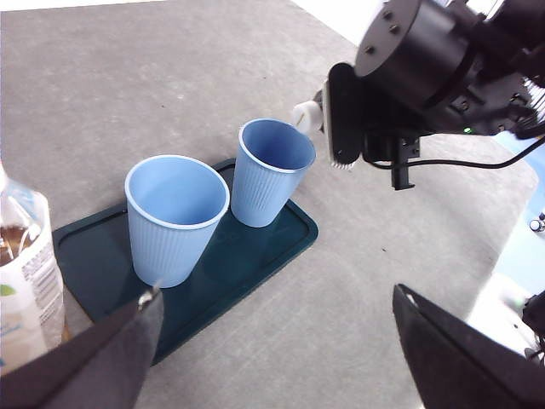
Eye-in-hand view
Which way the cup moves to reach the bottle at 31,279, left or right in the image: left.
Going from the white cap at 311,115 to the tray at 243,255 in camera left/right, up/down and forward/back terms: 7.1 centimeters left, 14.1 centimeters down and 6.6 centimeters forward.
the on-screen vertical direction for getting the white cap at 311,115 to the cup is down
